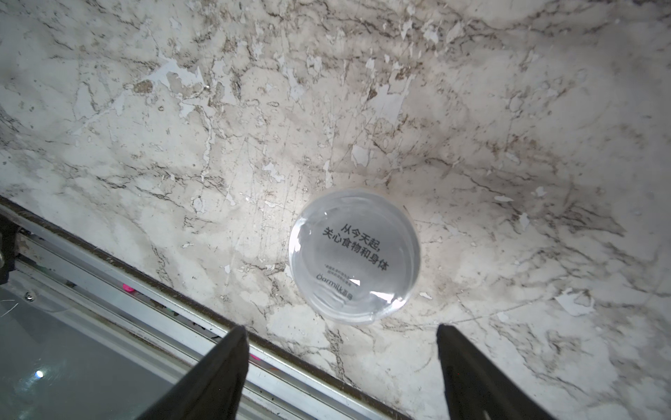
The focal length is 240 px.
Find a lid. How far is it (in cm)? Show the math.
Location: (352, 241)
Edges: (293, 275), (416, 236)
Size in the image = √((416 − 293)² + (275 − 236)²) = 129 px
Physical size ≈ 7.0 cm
Depth = focal length × physical size ÷ size in the image = 240 × 7.0 ÷ 129 = 13.0 cm
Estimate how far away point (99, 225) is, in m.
0.22
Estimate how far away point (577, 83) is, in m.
0.14
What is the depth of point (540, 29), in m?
0.14
